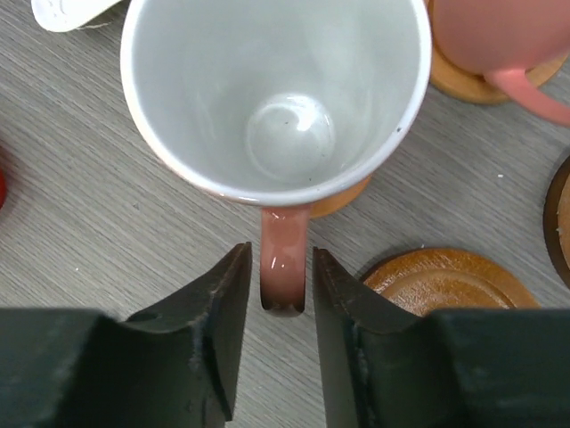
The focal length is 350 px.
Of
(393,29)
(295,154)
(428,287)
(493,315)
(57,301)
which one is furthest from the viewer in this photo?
(57,301)

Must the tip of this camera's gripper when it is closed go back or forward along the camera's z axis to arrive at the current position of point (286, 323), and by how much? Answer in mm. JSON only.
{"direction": "forward", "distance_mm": 45}

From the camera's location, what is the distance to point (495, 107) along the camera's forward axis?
7.58 inches

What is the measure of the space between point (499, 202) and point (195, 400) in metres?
0.19

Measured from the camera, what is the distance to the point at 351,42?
11.8 centimetres

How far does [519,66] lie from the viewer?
15.6 cm

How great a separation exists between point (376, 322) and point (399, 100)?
5.9cm

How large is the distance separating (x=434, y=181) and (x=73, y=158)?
0.21 meters

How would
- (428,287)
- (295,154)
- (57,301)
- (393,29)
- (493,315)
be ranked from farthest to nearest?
(57,301)
(428,287)
(295,154)
(393,29)
(493,315)

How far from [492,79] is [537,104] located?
3.4cm

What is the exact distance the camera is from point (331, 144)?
0.16 m

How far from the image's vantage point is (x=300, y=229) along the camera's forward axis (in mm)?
110

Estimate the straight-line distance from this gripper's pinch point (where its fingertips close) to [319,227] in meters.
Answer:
0.05

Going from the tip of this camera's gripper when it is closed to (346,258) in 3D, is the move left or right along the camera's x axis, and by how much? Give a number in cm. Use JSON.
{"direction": "right", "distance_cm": 3.6}

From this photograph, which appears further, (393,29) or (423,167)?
(423,167)

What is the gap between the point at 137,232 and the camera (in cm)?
20.1

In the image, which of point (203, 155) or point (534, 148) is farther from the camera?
point (534, 148)

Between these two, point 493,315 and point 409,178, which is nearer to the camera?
point 493,315

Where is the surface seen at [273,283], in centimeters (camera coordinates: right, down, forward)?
(-0.4, 2.1, 10.8)

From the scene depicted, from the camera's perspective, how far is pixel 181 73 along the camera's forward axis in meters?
0.11

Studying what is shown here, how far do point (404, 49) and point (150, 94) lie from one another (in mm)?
71

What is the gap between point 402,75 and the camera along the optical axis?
0.10 meters

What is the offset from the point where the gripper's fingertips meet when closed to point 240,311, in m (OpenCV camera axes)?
(-0.012, 0.014, -0.035)

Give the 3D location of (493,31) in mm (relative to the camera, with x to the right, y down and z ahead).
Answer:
(86, -75, 143)

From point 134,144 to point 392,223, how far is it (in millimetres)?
155

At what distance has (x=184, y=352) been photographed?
0.05 m

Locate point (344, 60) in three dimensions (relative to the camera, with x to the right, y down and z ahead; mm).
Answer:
(21, -56, 127)
